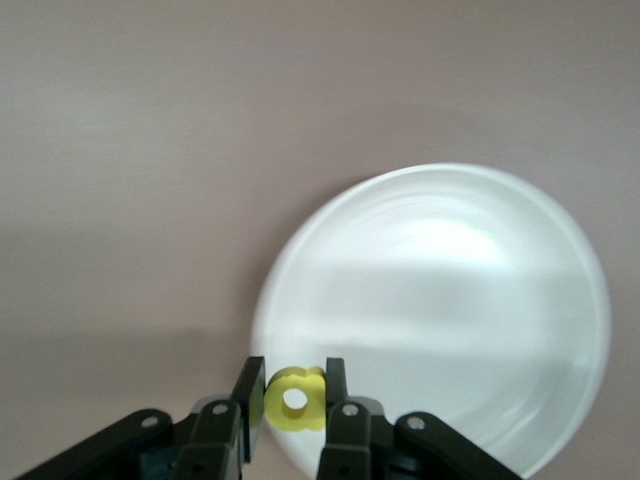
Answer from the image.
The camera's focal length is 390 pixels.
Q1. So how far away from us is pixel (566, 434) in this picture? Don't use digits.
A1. Twenty-three centimetres

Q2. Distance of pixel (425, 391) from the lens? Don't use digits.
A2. Twenty-four centimetres

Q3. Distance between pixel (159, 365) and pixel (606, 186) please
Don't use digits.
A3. Thirty centimetres

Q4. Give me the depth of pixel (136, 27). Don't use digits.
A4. Twenty-one centimetres

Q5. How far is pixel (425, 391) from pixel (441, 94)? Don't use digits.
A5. Eighteen centimetres

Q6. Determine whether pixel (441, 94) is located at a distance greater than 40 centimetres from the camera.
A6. No

